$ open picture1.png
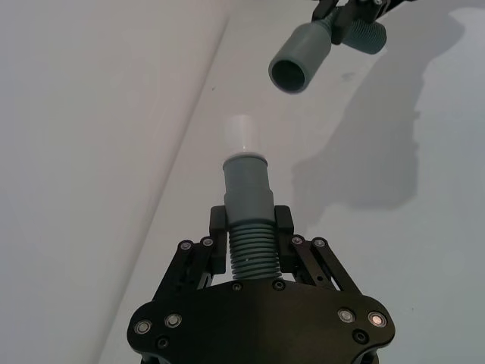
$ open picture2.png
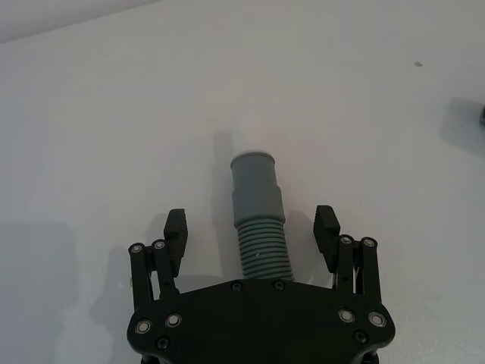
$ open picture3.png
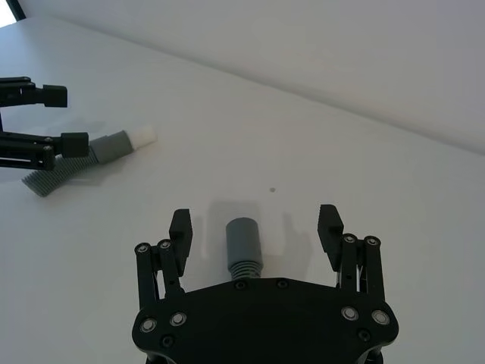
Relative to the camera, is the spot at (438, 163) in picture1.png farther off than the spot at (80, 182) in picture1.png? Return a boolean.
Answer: false
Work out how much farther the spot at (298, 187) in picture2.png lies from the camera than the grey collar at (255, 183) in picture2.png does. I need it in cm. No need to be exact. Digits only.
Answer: 3
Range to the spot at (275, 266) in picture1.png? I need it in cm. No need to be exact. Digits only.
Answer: 14
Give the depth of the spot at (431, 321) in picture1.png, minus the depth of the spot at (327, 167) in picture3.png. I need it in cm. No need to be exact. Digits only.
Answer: -11
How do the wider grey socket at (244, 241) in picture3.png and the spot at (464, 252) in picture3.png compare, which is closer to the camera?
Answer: wider grey socket at (244, 241) in picture3.png
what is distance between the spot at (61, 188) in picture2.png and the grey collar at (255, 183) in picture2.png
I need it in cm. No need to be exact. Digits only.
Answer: 13
